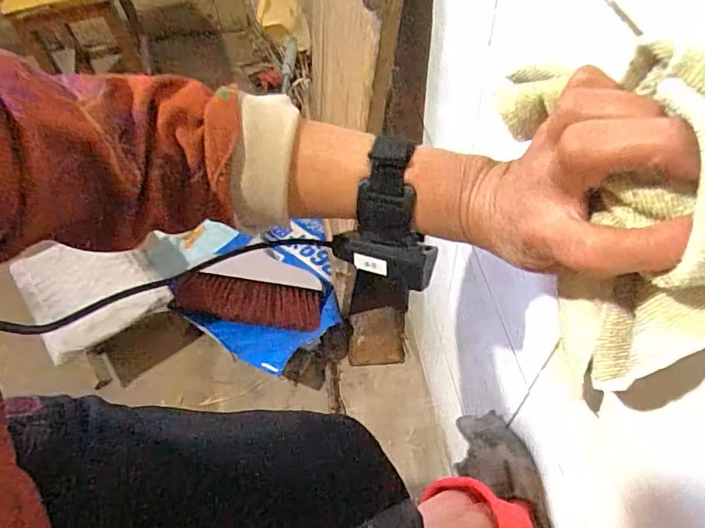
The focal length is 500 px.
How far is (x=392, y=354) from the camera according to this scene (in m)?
1.067

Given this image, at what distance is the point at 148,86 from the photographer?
0.307m

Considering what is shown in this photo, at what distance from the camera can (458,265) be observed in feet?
1.926

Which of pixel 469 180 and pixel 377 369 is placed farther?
pixel 377 369

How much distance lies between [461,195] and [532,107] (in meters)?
0.061

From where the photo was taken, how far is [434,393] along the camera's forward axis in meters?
1.010

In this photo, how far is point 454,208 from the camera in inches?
11.28

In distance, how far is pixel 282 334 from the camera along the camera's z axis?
42.67 inches

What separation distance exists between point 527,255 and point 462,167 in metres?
0.076

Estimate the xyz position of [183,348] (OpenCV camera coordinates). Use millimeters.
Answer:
(-363, 183, 1103)

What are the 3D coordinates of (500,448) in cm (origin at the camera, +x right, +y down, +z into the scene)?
(13.4, 16.7, 44.4)

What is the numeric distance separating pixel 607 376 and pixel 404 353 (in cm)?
84.2

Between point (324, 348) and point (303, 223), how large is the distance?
1.146 feet

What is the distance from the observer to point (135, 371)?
111.0 centimetres

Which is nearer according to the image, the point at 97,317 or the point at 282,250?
the point at 97,317

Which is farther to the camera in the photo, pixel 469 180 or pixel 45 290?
pixel 45 290

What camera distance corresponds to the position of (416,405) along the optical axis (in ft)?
3.316

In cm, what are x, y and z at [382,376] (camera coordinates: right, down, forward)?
(6.5, 23.9, 105.0)

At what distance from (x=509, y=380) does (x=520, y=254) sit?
0.892 feet

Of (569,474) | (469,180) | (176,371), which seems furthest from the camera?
(176,371)

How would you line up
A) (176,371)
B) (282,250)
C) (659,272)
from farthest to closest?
1. (282,250)
2. (176,371)
3. (659,272)

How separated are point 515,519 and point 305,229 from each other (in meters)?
0.933

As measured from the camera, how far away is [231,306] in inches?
45.64
